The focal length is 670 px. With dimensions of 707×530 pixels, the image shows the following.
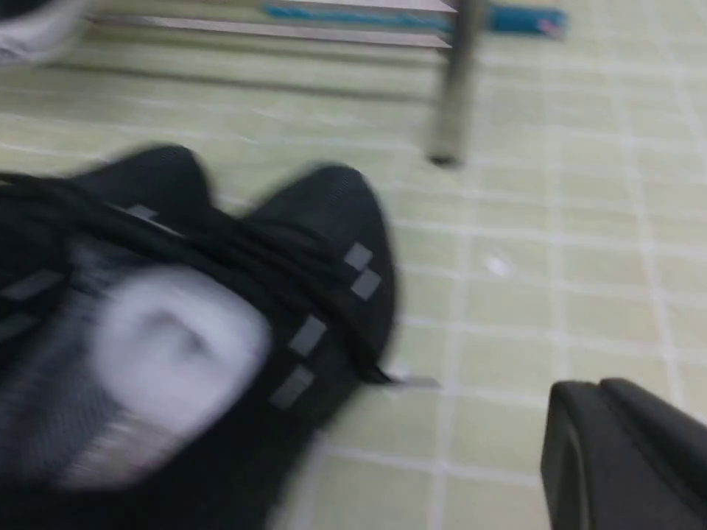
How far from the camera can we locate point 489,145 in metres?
0.40

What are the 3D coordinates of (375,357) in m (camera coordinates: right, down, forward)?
(0.009, 0.036, 0.264)

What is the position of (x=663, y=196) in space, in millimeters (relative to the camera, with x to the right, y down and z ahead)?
(163, -36, 364)

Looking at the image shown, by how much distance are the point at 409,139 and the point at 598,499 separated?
349 mm

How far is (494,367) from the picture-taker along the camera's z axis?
0.902ft

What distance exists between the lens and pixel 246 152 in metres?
0.40

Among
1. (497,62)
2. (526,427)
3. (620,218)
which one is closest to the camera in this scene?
(526,427)

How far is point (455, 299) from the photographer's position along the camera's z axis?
0.30 m

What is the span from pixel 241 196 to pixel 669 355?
22.0 centimetres

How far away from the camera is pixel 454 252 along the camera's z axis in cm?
33.0

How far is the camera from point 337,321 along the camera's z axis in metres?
0.25

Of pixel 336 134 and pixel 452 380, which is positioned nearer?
pixel 452 380

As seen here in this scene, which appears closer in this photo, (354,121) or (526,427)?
(526,427)

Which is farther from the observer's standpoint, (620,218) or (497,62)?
(497,62)

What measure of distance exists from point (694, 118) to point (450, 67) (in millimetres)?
172

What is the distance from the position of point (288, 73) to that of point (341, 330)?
0.28m

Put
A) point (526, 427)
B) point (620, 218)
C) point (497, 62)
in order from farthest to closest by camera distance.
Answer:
point (497, 62) > point (620, 218) > point (526, 427)

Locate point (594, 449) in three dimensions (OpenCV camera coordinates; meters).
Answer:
(0.031, 0.024, 0.089)

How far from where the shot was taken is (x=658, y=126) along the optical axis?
16.47 inches

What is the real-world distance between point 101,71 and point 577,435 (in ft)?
1.53

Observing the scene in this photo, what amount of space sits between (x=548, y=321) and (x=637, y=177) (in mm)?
131

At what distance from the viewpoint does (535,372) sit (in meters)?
0.27

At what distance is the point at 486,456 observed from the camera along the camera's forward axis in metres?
0.24
